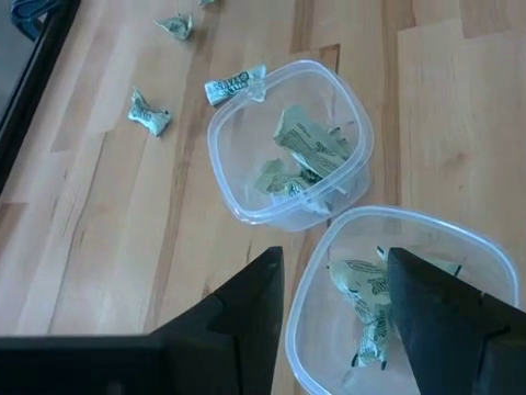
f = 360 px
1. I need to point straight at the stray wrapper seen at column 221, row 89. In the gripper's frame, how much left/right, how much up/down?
7.8 cm to the left, then 4.2 cm up
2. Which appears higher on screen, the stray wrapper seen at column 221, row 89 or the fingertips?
the stray wrapper seen at column 221, row 89
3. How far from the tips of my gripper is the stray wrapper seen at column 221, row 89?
22.3 cm
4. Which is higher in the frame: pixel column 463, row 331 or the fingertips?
the fingertips
